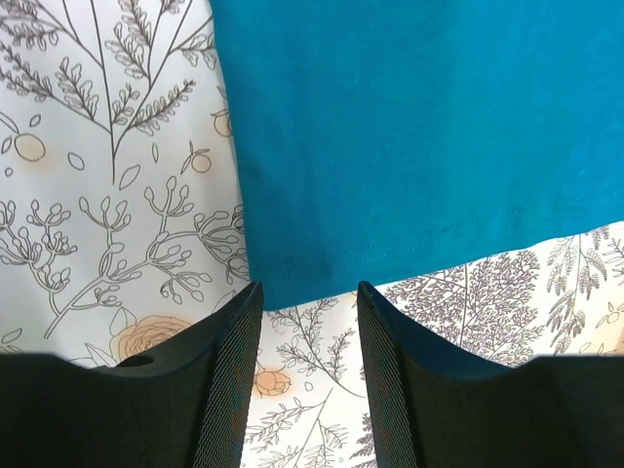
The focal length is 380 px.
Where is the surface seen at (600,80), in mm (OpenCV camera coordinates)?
(114, -63, 150)

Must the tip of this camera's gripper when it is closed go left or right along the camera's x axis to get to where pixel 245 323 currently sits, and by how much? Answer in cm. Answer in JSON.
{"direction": "left", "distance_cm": 1.7}

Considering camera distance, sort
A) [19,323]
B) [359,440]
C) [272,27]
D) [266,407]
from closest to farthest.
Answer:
[272,27] < [19,323] < [266,407] < [359,440]

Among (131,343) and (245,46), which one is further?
(131,343)

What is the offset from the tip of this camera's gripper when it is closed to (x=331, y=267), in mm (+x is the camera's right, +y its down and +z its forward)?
(10, -6, 19)

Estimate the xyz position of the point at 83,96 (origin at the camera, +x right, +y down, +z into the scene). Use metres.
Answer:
(-0.073, -0.046, 0.121)

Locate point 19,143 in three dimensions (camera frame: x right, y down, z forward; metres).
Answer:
(-0.096, -0.031, 0.124)

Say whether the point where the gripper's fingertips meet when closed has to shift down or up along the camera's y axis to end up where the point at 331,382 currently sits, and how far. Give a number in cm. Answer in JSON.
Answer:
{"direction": "down", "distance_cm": 5.7}

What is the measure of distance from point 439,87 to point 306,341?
126 millimetres

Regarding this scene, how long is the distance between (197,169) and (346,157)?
0.183 ft

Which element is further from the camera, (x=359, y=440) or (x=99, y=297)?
(x=359, y=440)

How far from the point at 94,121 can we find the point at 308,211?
8.1 cm

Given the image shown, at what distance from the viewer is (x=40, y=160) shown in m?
0.128

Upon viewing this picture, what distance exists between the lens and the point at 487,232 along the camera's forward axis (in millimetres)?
174

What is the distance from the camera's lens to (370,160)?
14.9cm

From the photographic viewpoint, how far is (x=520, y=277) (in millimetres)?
194

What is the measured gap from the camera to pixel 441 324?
199 mm

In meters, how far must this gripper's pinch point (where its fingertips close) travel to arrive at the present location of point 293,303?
0.027

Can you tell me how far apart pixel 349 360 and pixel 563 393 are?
174 mm

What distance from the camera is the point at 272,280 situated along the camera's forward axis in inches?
6.47

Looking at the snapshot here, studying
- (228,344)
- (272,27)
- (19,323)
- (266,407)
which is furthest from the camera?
(266,407)

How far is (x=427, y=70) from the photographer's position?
13.7cm

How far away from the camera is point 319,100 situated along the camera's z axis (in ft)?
0.445

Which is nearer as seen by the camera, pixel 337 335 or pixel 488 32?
pixel 488 32

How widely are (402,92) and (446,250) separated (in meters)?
0.074

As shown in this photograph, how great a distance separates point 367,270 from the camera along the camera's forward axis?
0.564ft

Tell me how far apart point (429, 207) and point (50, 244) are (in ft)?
0.492
